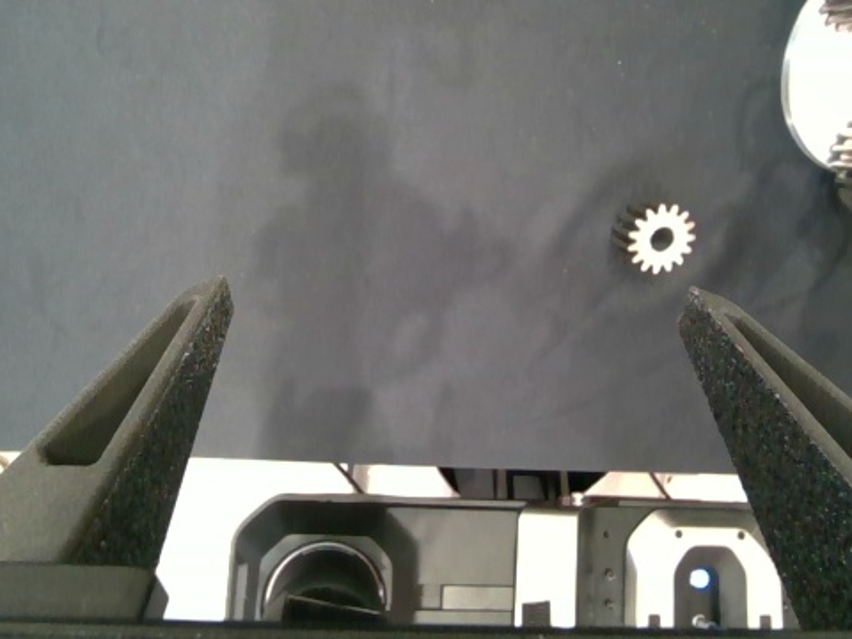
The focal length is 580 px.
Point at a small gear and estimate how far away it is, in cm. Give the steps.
Location: (654, 236)
Edges: (650, 207), (657, 273)
Apparent size = sqrt((657 - 650)^2 + (273 - 207)^2) = 66 px
True size: about 4.0 cm
Distance = focal length * true size / apparent size = 580 * 4.0 / 66 = 35.2 cm
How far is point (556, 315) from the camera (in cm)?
38.0
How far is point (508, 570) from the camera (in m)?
0.47
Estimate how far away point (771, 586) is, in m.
0.50
